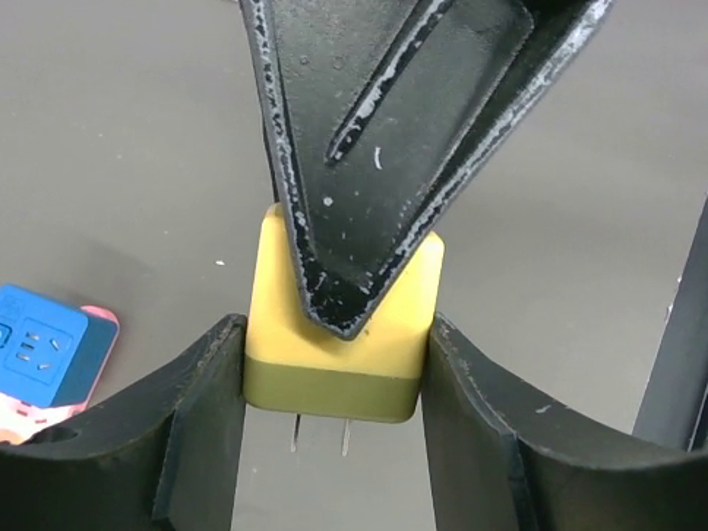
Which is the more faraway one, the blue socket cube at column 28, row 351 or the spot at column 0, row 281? spot at column 0, row 281
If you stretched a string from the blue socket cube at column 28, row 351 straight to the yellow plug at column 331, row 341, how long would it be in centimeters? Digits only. 27.4
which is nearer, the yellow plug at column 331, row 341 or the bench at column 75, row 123 yellow plug
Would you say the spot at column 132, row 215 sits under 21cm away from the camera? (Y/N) N
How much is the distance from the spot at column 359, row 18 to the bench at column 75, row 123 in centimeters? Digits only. 44.2
